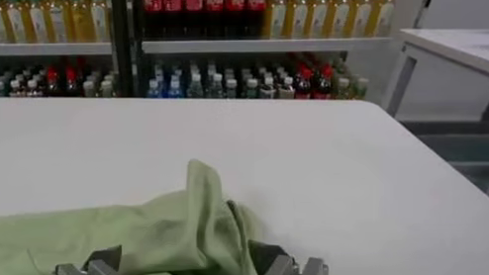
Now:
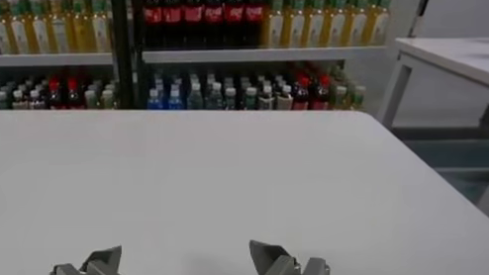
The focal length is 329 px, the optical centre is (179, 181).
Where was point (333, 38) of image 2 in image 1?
[336, 28]
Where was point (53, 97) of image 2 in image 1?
[51, 87]
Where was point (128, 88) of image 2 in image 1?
[127, 79]
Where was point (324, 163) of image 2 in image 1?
[328, 153]
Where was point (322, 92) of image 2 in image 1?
[324, 84]
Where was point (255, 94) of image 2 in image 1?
[257, 86]
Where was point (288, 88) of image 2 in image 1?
[290, 80]
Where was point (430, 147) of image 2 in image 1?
[433, 141]
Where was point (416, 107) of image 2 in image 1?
[418, 101]
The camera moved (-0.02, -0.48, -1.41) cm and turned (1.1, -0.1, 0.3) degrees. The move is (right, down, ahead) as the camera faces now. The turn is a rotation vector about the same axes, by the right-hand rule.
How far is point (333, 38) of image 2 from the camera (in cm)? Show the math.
Same point in image 1: (336, 28)
Lens distortion: small
With the camera's turn undone = (336, 28) rotated by (-1.1, 0.1, -0.3) degrees = (335, 35)
Disparity in y = 35 - 38 = -3 px, too small to triangulate
Estimated depth ≈ 115.9 cm
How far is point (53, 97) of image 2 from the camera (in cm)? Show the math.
Same point in image 1: (51, 87)
Lens distortion: small
With the camera's turn undone = (51, 87) rotated by (-1.1, 0.1, -0.3) degrees = (52, 95)
Disparity in y = 95 - 97 = -2 px, too small to triangulate
Estimated depth ≈ 126.9 cm
